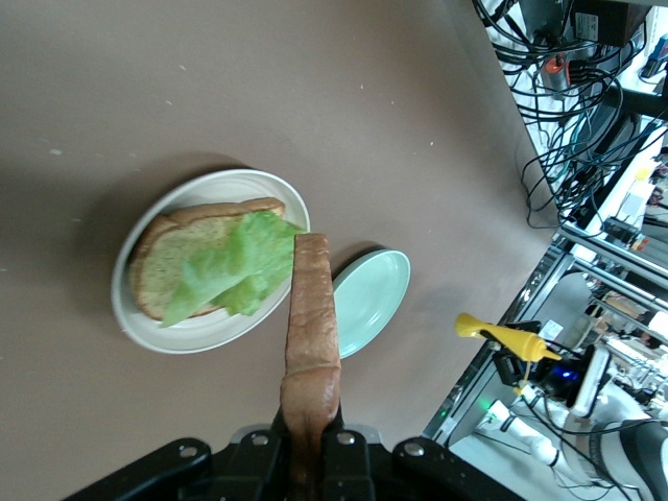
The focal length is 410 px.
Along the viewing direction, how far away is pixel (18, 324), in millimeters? Approximately 302 mm.
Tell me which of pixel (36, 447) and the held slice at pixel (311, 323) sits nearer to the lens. The held slice at pixel (311, 323) is closest.
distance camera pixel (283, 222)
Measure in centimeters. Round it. Estimated at 40 cm.
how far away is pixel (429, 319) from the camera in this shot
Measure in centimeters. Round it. Estimated at 93 cm.
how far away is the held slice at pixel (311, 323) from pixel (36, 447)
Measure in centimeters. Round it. Estimated: 38 cm.
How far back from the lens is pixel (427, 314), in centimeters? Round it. Its depth is about 90 cm.
